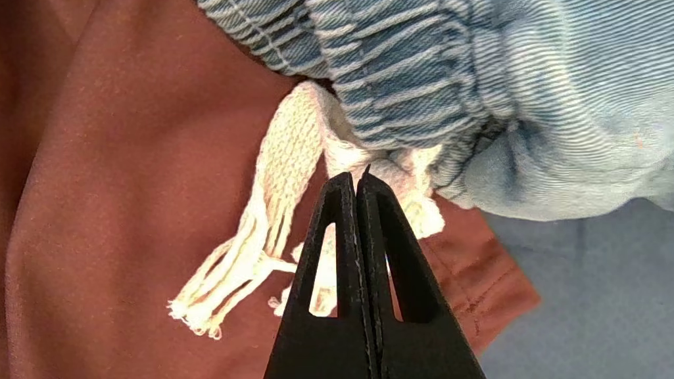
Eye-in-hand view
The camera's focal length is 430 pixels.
**Along the viewing direction, how far away is the white drawstring at pixel (283,177)?**
The distance from the camera to the white drawstring at pixel (283,177) is 0.171 m.

**How do point (51,108) and point (296,242) compare, which is closer to the camera?**
Of point (51,108) and point (296,242), nearest the camera position is point (51,108).

**I need the depth offset of point (208,313) relative to point (61,269), please.**
Depth-wise, point (208,313) exceeds point (61,269) by 0.022 m.

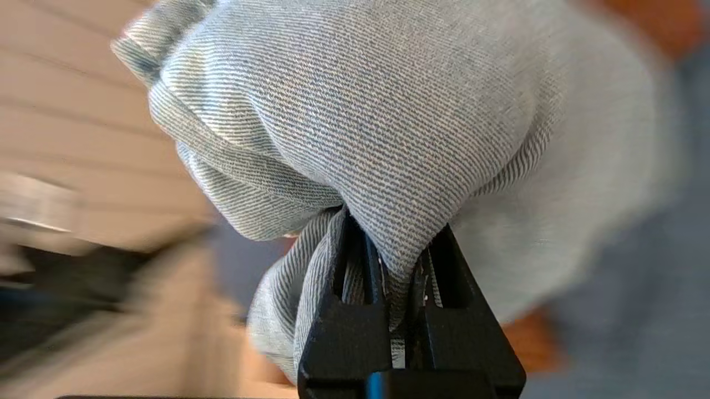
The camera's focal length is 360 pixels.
**Along the viewing direction, how far away is point (581,321)?**
The distance from the camera to point (581,321) is 0.271 m.

**How do point (116,85) and point (526,326) compare, which is closer to the camera?**
Of point (116,85) and point (526,326), nearest the camera position is point (526,326).

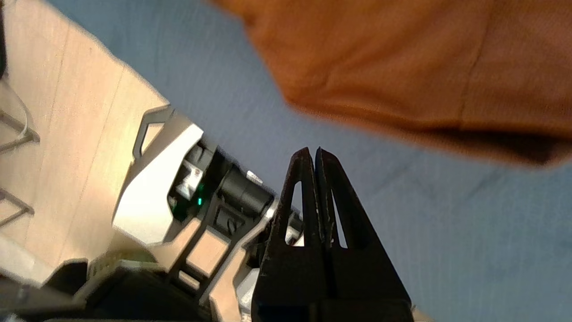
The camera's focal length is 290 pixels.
**Along the viewing direction, how far away is point (454,299)?**
The distance from the camera to point (454,299) is 0.210 m.

**How do point (396,257) and point (236,18) compare, which is closer to the camera?**
Of point (396,257) and point (236,18), nearest the camera position is point (236,18).

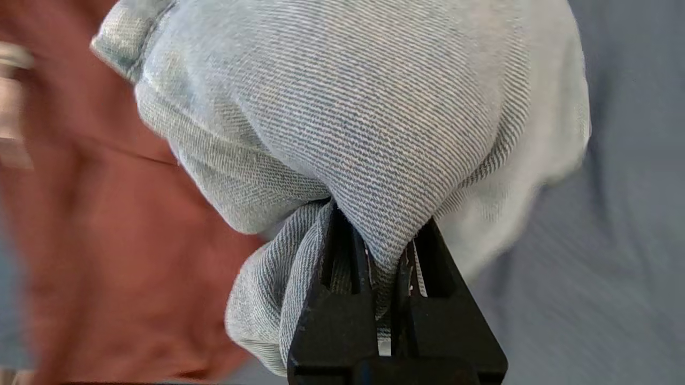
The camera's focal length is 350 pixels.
**Along the viewing direction, how far away is point (58,326)?**
The distance from the camera to point (58,326) is 0.340 m.

**How do point (496,323) and point (81,51) compare, which is closer to the camera?**
Of point (496,323) and point (81,51), nearest the camera position is point (496,323).

